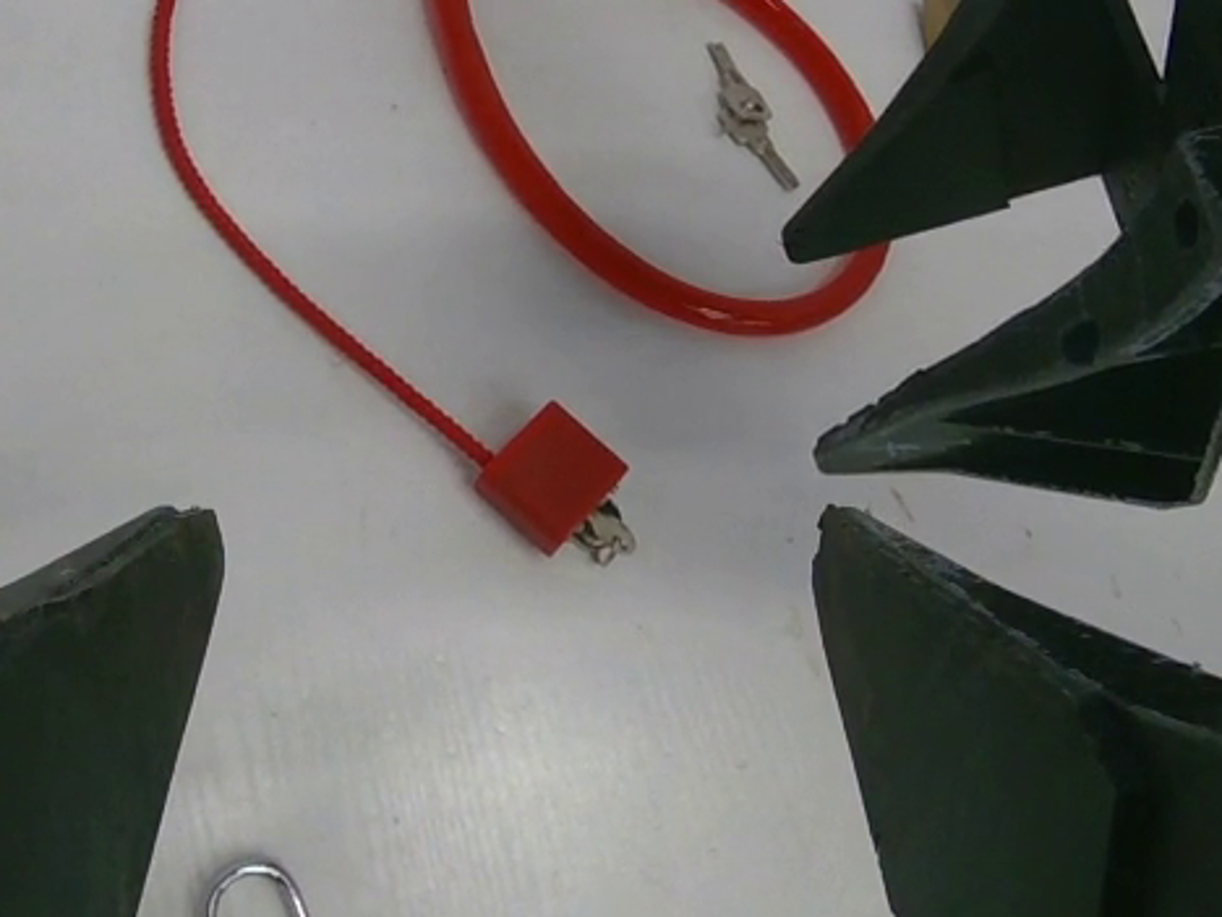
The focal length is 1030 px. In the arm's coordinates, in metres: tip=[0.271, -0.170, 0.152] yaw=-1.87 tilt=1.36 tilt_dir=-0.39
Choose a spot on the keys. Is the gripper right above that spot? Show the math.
Keys: at (742, 116)
Spot straight below the gripper: (313, 695)
Offset right in the picture ≈ 0.140 m
Offset up in the picture ≈ 0.227 m
Picture right, in the arm's axes = (cos(yaw), sin(yaw)) = (cos(-1.87), sin(-1.87)) = (-0.295, -0.956)
Picture up, in the arm's axes = (-sin(yaw), cos(yaw)) = (0.956, -0.295)
Move = offset right × picture right + offset up × picture up = 0.140 × (-0.295, -0.956) + 0.227 × (0.956, -0.295) = (0.176, -0.201) m
Target = tip + move = (0.271, -0.170) + (0.176, -0.201) = (0.447, -0.371) m
Length of the move = √(0.176² + (-0.201)²) = 0.267 m
Lined up (within 0.02 m)? 0.267 ≥ 0.02, so no
